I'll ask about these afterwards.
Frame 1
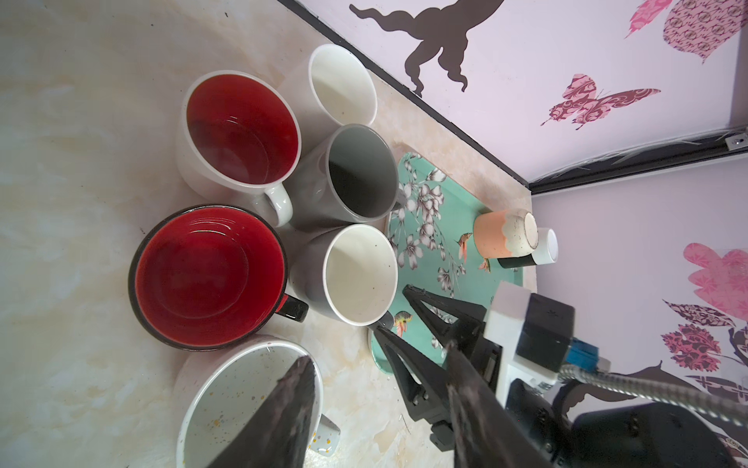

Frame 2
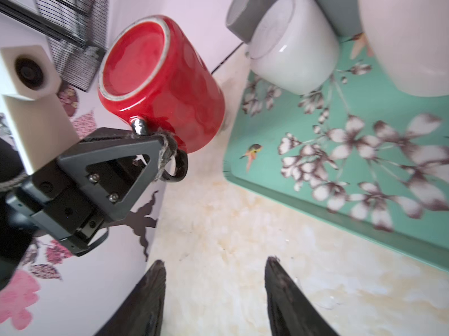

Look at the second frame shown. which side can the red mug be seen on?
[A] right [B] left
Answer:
B
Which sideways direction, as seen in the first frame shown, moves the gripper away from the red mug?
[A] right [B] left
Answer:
A
